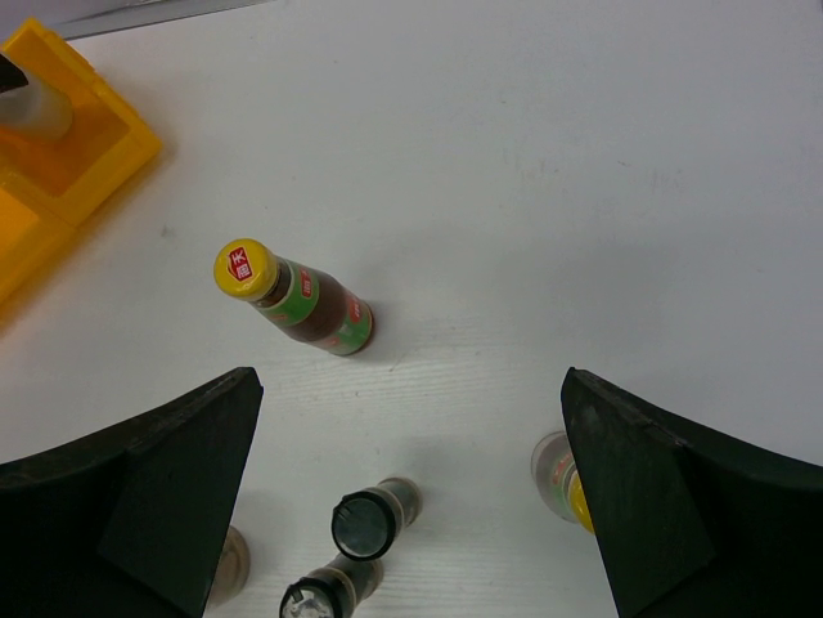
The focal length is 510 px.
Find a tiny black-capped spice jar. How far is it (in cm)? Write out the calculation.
Location: (369, 518)
Endpoints: (351, 494), (397, 535)
Size in the image = √((397 − 351)² + (535 − 494)²) = 62 px
Actual size ≈ 3.7 cm
Distance = focal length × actual size / size in the image = 510 × 3.7 / 62 = 30.4 cm
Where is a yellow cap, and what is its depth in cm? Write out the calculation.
Location: (247, 273)
Endpoints: (223, 248), (267, 292)
Size in the image = √((267 − 223)² + (292 − 248)²) = 62 px
Actual size ≈ 3.3 cm
Distance = focal length × actual size / size in the image = 510 × 3.3 / 62 = 27.1 cm
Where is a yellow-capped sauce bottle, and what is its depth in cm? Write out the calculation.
Location: (301, 299)
Endpoints: (279, 327), (308, 268)
Size in the image = √((308 − 279)² + (327 − 268)²) = 66 px
Actual size ≈ 4.1 cm
Distance = focal length × actual size / size in the image = 510 × 4.1 / 66 = 31.7 cm
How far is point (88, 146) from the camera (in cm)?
52.5
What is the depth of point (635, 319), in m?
0.401
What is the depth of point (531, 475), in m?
0.389
